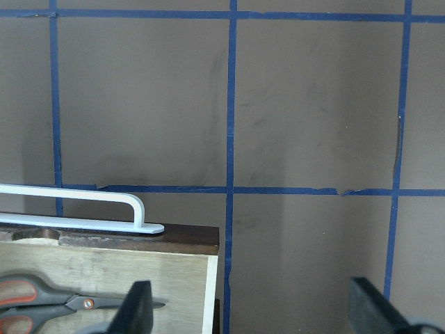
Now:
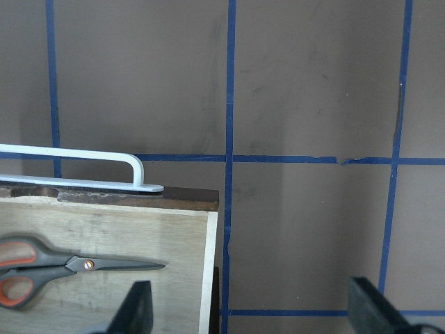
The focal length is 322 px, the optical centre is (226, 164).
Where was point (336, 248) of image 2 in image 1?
[337, 279]
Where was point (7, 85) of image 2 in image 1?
[11, 119]
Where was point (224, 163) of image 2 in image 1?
[224, 195]
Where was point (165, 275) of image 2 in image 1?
[165, 313]
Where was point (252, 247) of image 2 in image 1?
[253, 279]
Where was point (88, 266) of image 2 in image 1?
[88, 305]
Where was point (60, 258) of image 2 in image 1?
[60, 297]
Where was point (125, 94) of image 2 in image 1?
[127, 127]
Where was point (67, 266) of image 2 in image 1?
[67, 304]
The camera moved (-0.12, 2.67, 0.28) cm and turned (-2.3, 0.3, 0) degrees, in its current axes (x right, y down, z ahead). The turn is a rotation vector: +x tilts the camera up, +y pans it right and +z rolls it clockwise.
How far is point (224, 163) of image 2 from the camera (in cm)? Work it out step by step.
Match in image 1: (224, 195)
Lens distortion: small
Without the rotation = (224, 195) rotated by (2.3, -0.3, 0) degrees = (222, 182)
Disparity in y = 182 - 163 = 19 px
Pixels from centre = 182 - 164 = 18 px
Depth = (focal length · move down - pixels from centre · move ahead) / disparity = (322 · 2.67 - 18 · 0.28) / 19 = (859.74 - 5.04) / 19 = 854.7 / 19 = 45.0 cm
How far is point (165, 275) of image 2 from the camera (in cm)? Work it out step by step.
Match in image 1: (165, 313)
Lens distortion: small
Without the rotation = (165, 313) rotated by (2.3, -0.3, 0) degrees = (164, 298)
Disparity in y = 298 - 275 = 23 px
Pixels from centre = 298 - 164 = 134 px
Depth = (focal length · move down - pixels from centre · move ahead) / disparity = (322 · 2.67 - 134 · 0.28) / 23 = (859.74 - 37.52) / 23 = 822.22 / 23 = 35.7 cm
